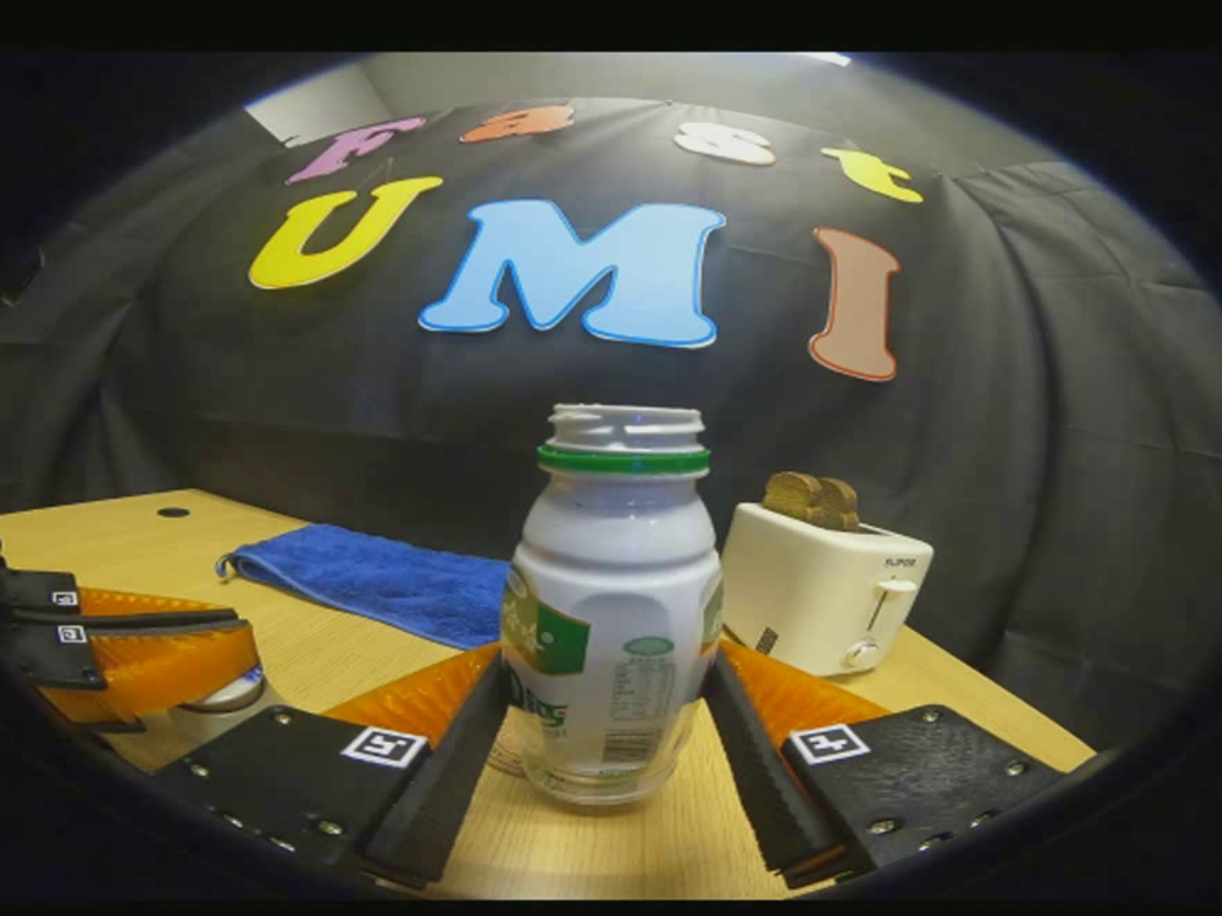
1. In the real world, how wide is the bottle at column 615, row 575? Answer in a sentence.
That'd be about 5.9 cm.
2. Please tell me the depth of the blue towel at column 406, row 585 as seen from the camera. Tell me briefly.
33.7 cm.
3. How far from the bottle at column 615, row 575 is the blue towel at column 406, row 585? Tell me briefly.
Approximately 29.2 cm.
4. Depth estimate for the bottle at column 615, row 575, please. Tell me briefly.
Estimated at 9.7 cm.
